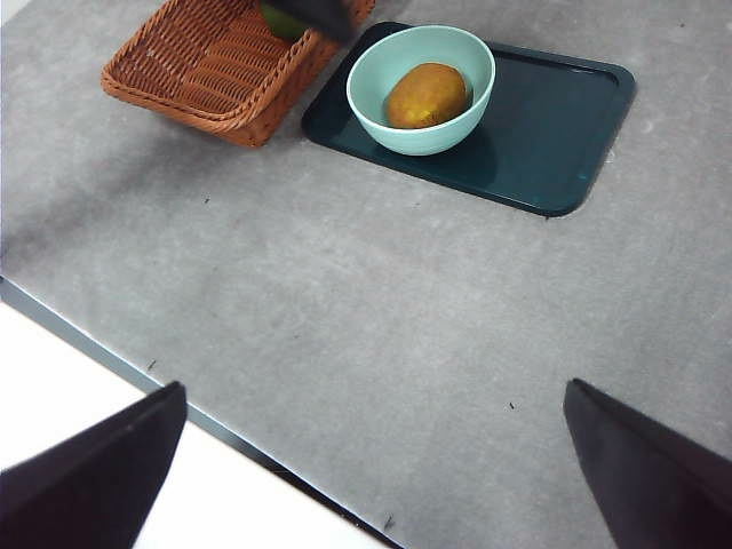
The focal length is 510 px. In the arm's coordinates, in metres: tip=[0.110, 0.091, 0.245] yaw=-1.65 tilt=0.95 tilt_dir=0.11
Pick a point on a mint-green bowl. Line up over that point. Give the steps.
Mint-green bowl: pixel (382, 65)
Spot straight below the gripper: (469, 516)
Offset right in the picture: about -0.038 m
Offset up in the picture: about 0.350 m
Picture right, in the arm's axes = (cos(yaw), sin(yaw)) = (cos(-1.65), sin(-1.65)) = (-0.079, -0.997)
Picture up, in the arm's axes = (-sin(yaw), cos(yaw)) = (0.997, -0.079)
Move = offset right * picture right + offset up * picture up = -0.038 * (-0.079, -0.997) + 0.350 * (0.997, -0.079) = (0.352, 0.010) m
New position = tip + move = (0.110, 0.091) + (0.352, 0.010) = (0.462, 0.101) m
Distance to move = sqrt(0.352^2 + 0.010^2) = 0.352 m
Lined up before the move (within 0.02 m)? 0.352 >= 0.02, so no
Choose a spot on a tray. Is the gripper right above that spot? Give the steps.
Tray: pixel (532, 157)
Spot straight below the gripper: (469, 516)
Offset right in the picture: about 0.076 m
Offset up in the picture: about 0.266 m
Picture right, in the arm's axes = (cos(yaw), sin(yaw)) = (cos(-1.65), sin(-1.65)) = (-0.079, -0.997)
Picture up, in the arm's axes = (-sin(yaw), cos(yaw)) = (0.997, -0.079)
Move = offset right * picture right + offset up * picture up = 0.076 * (-0.079, -0.997) + 0.266 * (0.997, -0.079) = (0.259, -0.097) m
New position = tip + move = (0.110, 0.091) + (0.259, -0.097) = (0.369, -0.006) m
Distance to move = sqrt(0.259^2 + (-0.097)^2) = 0.277 m
Lined up (within 0.02 m)? 0.277 >= 0.02, so no
